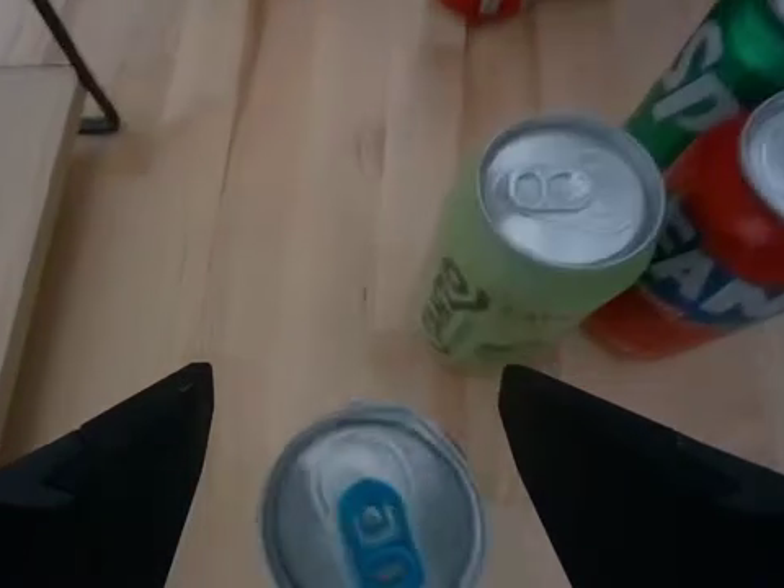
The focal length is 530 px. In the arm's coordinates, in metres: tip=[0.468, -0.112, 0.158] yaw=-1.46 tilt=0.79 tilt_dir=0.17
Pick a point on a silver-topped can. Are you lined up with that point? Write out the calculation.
Silver-topped can: at (369, 513)
Where the gripper would land, going straight down: (361, 414)
Error right in the image ≈ 0.001 m
Error up in the image ≈ -0.022 m
Image right, in the arm's axes = (cos(yaw), sin(yaw)) = (cos(-1.46), sin(-1.46)) = (0.111, -0.994)
Image up, in the arm's axes = (-sin(yaw), cos(yaw)) = (0.994, 0.111)
Move = error right × image right + error up × image up = 0.001 × (0.111, -0.994) + (-0.022) × (0.994, 0.111) = (-0.022, -0.003) m
New position = tip + move = (0.468, -0.112) + (-0.022, -0.003) = (0.446, -0.115) m
Length of the move = √((-0.022)² + (-0.003)²) = 0.022 m
Lined up (within 0.02 m)? 0.022 ≥ 0.02, so no
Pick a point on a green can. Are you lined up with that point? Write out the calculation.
Green can: at (556, 204)
Where the gripper would land, going straight down: (361, 414)
Error right in the image ≈ 0.058 m
Error up in the image ≈ 0.060 m
Image right, in the arm's axes = (cos(yaw), sin(yaw)) = (cos(-1.46), sin(-1.46)) = (0.111, -0.994)
Image up, in the arm's axes = (-sin(yaw), cos(yaw)) = (0.994, 0.111)
Move = error right × image right + error up × image up = 0.058 × (0.111, -0.994) + 0.060 × (0.994, 0.111) = (0.066, -0.051) m
New position = tip + move = (0.468, -0.112) + (0.066, -0.051) = (0.534, -0.163) m
Length of the move = √(0.066² + (-0.051)²) = 0.083 m
Lined up (within 0.02 m)? 0.083 ≥ 0.02, so no
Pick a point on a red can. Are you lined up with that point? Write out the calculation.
Red can: at (740, 267)
Where the gripper would land, going straight down: (361, 414)
Error right in the image ≈ 0.120 m
Error up in the image ≈ 0.049 m
Image right, in the arm's axes = (cos(yaw), sin(yaw)) = (cos(-1.46), sin(-1.46)) = (0.111, -0.994)
Image up, in the arm's axes = (-sin(yaw), cos(yaw)) = (0.994, 0.111)
Move = error right × image right + error up × image up = 0.120 × (0.111, -0.994) + 0.049 × (0.994, 0.111) = (0.062, -0.114) m
New position = tip + move = (0.468, -0.112) + (0.062, -0.114) = (0.530, -0.226) m
Length of the move = √(0.062² + (-0.114)²) = 0.130 m
Lined up (within 0.02 m)? 0.130 ≥ 0.02, so no
